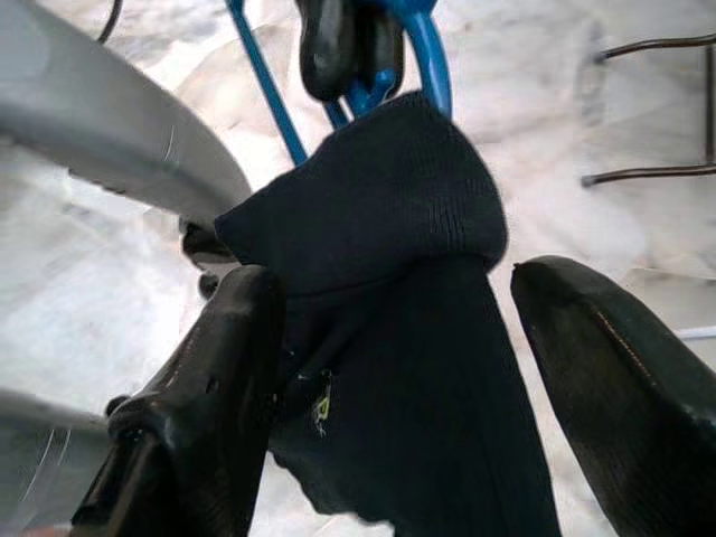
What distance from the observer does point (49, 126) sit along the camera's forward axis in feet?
0.900

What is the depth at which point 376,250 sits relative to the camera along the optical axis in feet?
0.377

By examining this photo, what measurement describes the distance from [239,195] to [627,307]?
0.384 m

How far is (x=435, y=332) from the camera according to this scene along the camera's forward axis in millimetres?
99

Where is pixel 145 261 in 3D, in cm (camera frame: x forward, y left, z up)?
(89.6, 42.1, 0.3)

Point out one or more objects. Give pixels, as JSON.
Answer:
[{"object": "cloth", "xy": [392, 369]}]

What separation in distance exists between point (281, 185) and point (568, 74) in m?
1.246

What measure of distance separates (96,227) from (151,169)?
0.687 metres

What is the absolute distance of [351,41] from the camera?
6.02 inches

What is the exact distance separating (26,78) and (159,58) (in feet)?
2.980

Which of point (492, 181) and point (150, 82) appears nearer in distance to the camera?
point (492, 181)

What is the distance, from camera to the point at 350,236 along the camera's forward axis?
0.122 meters

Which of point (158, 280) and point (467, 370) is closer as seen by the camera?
point (467, 370)

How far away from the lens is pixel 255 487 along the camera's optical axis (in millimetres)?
77

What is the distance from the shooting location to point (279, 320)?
9.3 cm

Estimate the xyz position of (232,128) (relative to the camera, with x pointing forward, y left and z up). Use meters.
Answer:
(1.009, 0.281, 0.301)

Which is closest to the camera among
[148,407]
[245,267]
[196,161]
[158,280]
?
[148,407]

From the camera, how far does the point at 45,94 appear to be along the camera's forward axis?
26.4 centimetres
